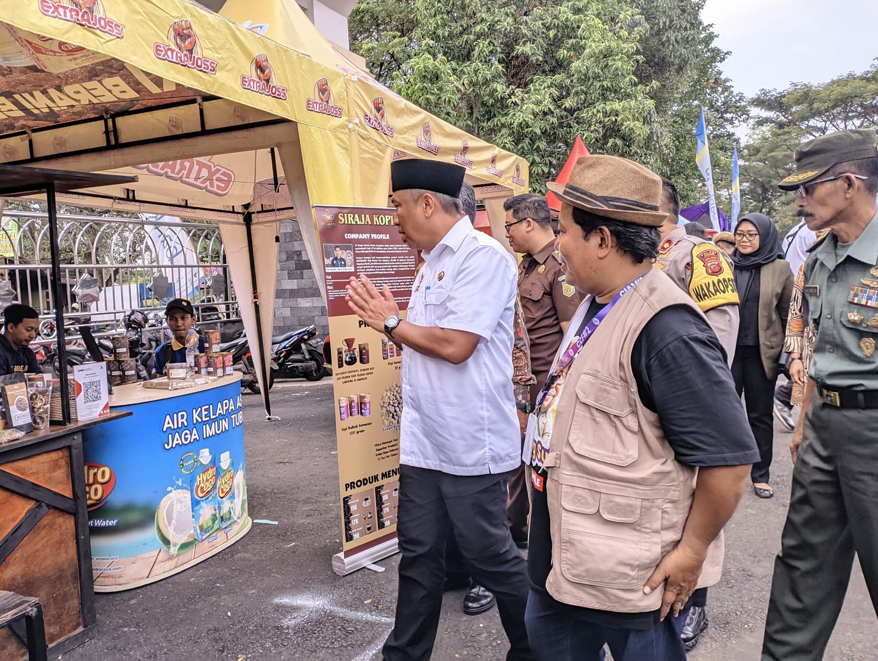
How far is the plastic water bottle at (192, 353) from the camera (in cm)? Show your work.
Endpoints: (193, 328), (189, 370)
Physical size ≈ 27.5 cm
Size in the image = √((193 − 189)² + (370 − 328)²) = 42 px
Focal length ≈ 610 px
Depth = focal length × physical size ÷ size in the image = 610 × 27.5 ÷ 42 = 399.4 cm
